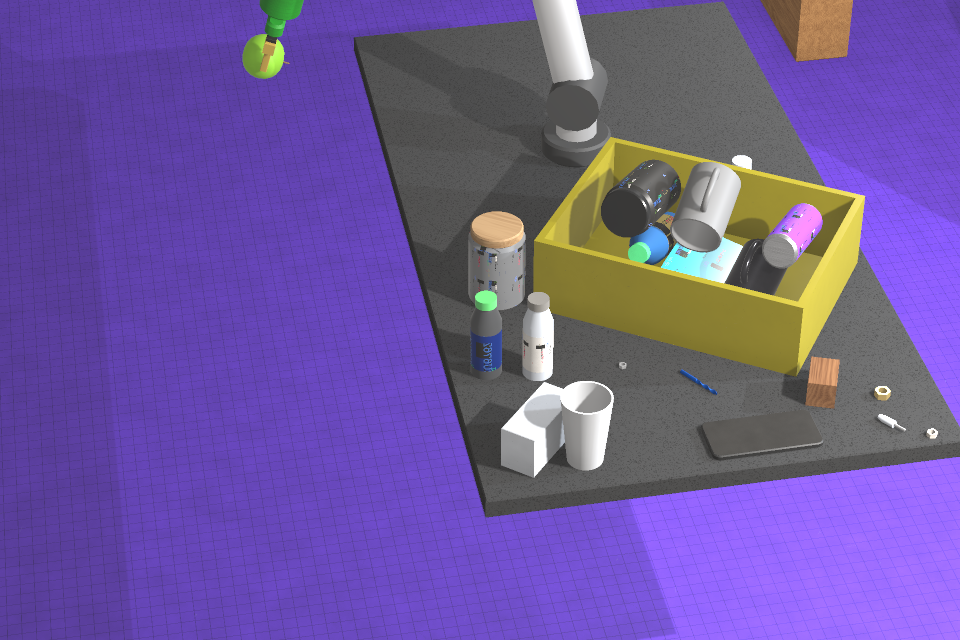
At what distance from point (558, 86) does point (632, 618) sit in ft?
2.936

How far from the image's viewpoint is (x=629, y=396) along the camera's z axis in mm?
3152

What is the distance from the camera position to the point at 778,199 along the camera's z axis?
3.385 meters

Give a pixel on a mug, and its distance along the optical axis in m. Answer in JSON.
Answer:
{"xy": [705, 207], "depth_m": 3.267}

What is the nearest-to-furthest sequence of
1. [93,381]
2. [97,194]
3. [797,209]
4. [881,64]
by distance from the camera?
[797,209]
[93,381]
[97,194]
[881,64]

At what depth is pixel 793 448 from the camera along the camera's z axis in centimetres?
305.4

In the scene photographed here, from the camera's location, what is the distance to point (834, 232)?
337.7 centimetres

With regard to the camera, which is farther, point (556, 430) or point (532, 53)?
point (532, 53)

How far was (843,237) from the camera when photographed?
3.255m

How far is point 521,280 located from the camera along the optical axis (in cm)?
329.5

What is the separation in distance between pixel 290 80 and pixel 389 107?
1417 mm

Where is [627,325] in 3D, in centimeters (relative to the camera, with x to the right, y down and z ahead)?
(21.1, 0.8, 326.0)

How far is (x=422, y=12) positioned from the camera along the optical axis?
5381mm

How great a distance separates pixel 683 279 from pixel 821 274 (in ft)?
0.634

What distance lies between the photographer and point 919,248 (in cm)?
460.4

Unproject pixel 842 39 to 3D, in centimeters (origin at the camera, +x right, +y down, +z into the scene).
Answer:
(82.5, -63.8, 517.5)

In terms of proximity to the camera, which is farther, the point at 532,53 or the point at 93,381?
the point at 93,381

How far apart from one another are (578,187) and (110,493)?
115.3cm
